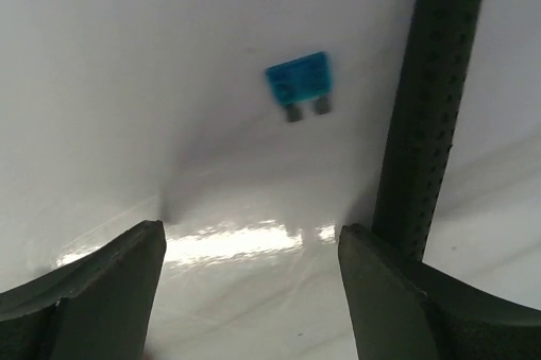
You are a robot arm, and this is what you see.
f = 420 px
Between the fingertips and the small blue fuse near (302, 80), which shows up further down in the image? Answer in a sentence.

In the image, the fingertips appear further down.

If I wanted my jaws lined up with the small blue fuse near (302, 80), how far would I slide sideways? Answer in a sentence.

The left/right gap between the gripper fingers and the small blue fuse near (302, 80) measures 19 millimeters right.

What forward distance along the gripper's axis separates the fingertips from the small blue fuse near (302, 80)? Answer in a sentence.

The along-axis distance from the fingertips to the small blue fuse near (302, 80) works out to 25 millimeters.

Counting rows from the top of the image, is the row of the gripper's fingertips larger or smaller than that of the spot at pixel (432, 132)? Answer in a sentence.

The row number is larger for the gripper's fingertips.

